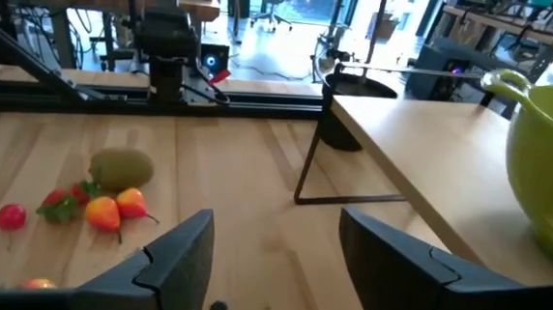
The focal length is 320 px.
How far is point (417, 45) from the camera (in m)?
3.831
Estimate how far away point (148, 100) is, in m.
0.522
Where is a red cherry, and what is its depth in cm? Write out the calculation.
Location: (10, 218)
Endpoints: (10, 204), (10, 230)
Size in the image = 230 - 204 = 26 px
Real size ~ 2.6 cm
Distance from the camera = focal length * real size / size in the image = 320 * 2.6 / 26 = 32.0 cm
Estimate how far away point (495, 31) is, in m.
2.697
